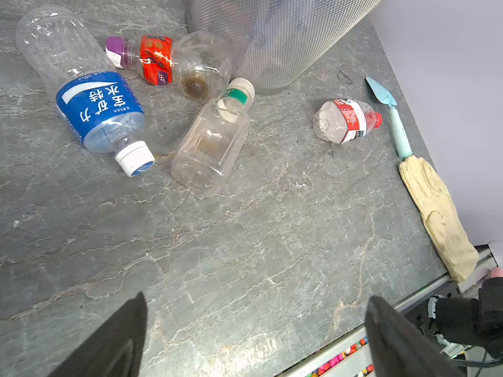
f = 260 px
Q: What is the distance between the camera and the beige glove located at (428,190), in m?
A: 0.554
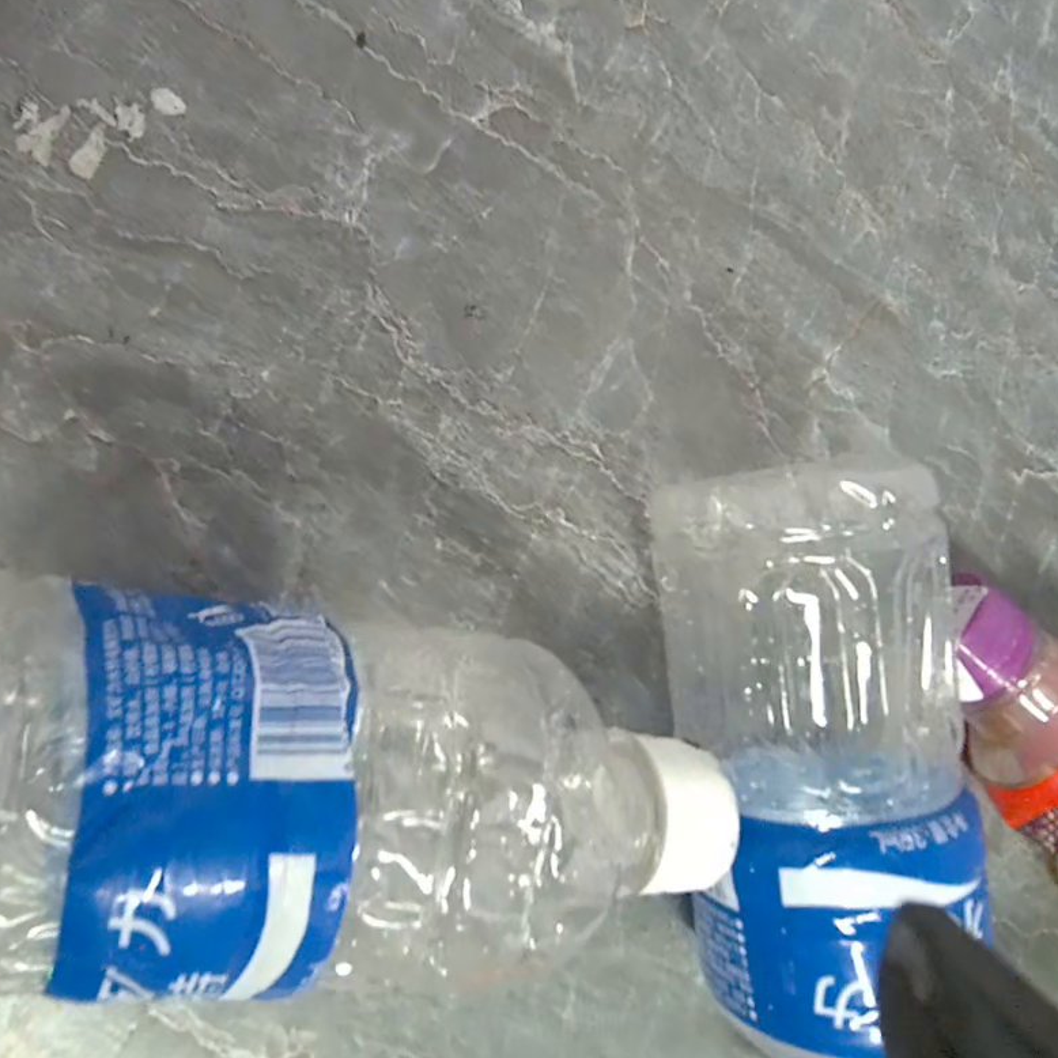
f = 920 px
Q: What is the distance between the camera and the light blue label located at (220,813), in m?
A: 0.148
